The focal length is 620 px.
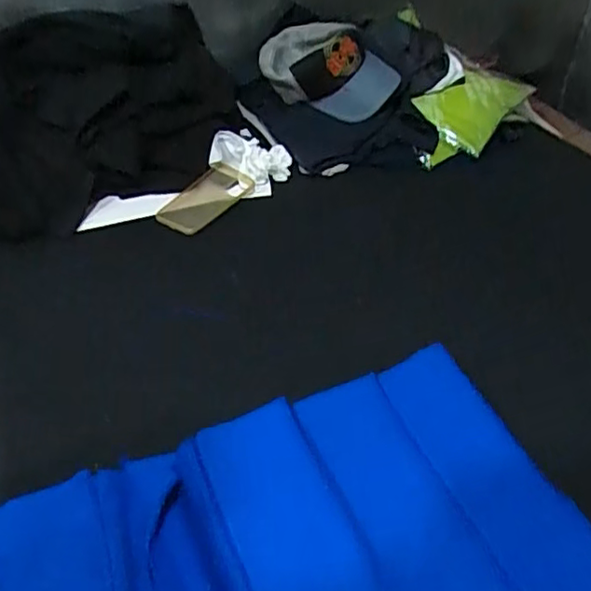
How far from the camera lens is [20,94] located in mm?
1025

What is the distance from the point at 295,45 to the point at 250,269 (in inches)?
15.71

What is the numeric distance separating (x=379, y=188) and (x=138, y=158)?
40.6 centimetres

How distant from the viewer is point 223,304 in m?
1.06

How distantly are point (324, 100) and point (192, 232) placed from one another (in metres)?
0.33

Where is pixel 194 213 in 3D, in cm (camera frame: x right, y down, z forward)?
(-15.7, -12.8, 96.4)

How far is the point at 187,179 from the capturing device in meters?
1.01

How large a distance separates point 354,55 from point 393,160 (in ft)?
0.60

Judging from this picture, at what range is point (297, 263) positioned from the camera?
103.6 cm

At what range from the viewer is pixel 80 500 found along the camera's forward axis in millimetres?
582

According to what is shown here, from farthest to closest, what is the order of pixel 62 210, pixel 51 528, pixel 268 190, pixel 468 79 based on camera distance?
pixel 468 79
pixel 268 190
pixel 62 210
pixel 51 528

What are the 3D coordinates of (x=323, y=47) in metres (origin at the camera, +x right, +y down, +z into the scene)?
(0.048, -0.416, 1.041)

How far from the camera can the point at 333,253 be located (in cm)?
103.0

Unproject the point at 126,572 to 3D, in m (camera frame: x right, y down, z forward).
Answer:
(-0.148, 0.242, 0.543)

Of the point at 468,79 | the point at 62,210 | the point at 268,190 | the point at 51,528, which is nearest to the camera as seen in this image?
the point at 51,528

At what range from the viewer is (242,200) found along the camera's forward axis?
1.00 m

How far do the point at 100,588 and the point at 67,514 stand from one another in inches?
2.99

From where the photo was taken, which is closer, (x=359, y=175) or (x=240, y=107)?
(x=359, y=175)

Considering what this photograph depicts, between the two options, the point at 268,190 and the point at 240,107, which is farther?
the point at 240,107

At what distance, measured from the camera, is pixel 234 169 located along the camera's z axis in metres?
1.02

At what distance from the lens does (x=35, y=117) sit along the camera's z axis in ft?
3.24

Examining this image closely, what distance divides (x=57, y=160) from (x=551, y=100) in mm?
1188
